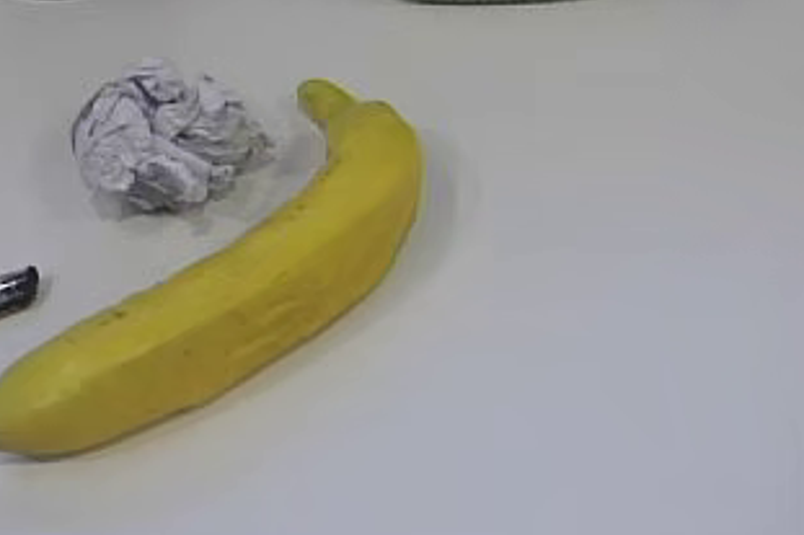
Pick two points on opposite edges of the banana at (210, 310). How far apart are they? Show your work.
Actual size: about 16.4 cm
Opposite edges: (60, 456), (403, 123)
Size in pixels = sqrt((403 - 60)^2 + (456 - 123)^2) = 478 px
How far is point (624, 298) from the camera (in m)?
0.44
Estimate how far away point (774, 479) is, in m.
0.39
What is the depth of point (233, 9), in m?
0.55
